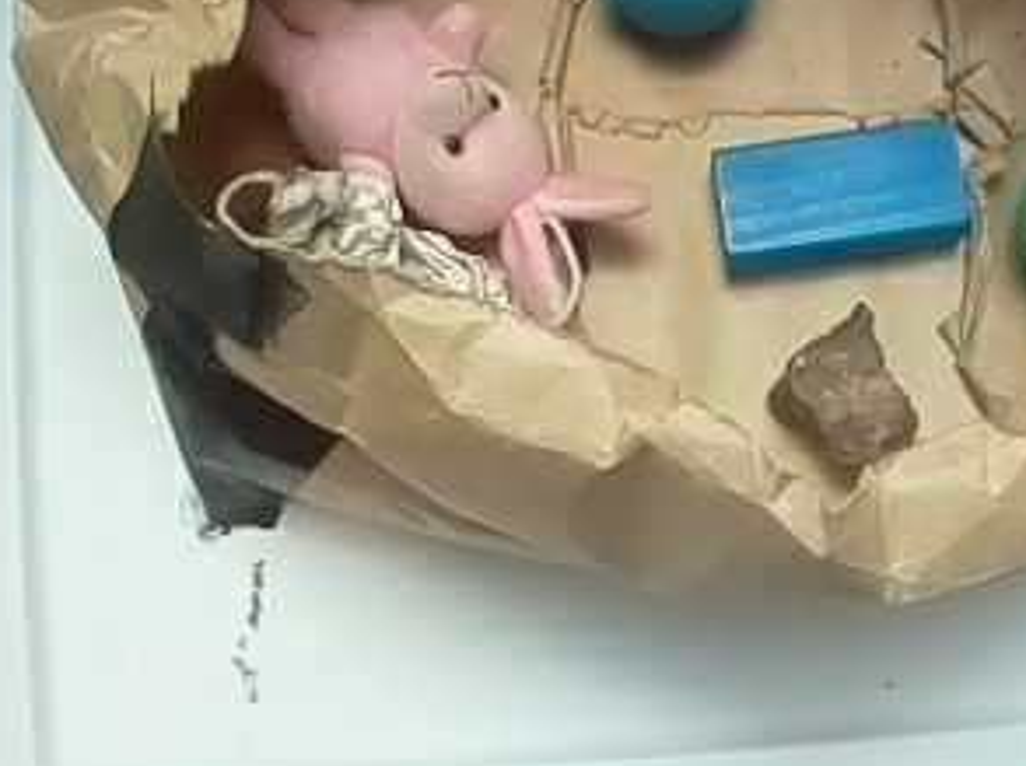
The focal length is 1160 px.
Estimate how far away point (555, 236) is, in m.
0.28
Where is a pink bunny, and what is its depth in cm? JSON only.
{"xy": [432, 124], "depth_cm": 26.1}
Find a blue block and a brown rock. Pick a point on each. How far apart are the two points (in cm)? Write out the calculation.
Blue block: pixel (842, 194), depth ≈ 28.5 cm
Brown rock: pixel (849, 386), depth ≈ 27.0 cm
Gap across the image ≈ 5.0 cm
Depth gap = 28.5 - 27.0 = 1.5 cm
Straight-line distance = √(gap across the image² + depth gap²) = √(5.0² + 1.5²) = 5.2 cm
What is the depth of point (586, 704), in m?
0.29
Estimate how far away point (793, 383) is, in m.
0.28
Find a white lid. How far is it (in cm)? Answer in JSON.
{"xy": [719, 697], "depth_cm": 28.9}
